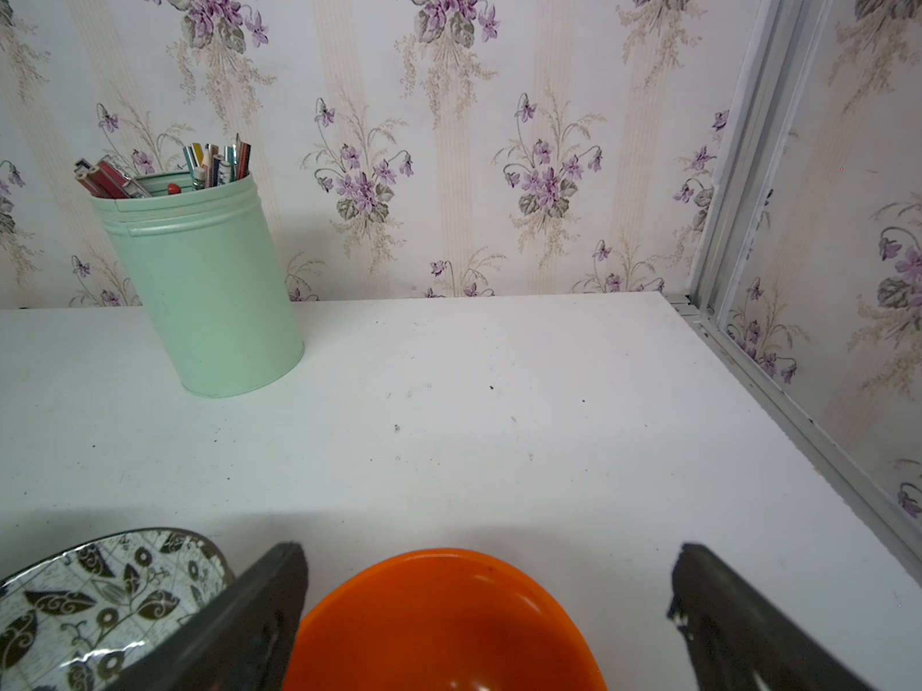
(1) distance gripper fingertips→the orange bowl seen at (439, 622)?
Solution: Around 8.4 cm, I'd say.
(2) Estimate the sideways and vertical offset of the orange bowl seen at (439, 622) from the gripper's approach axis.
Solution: Move 1.7 cm left and 7.6 cm down.
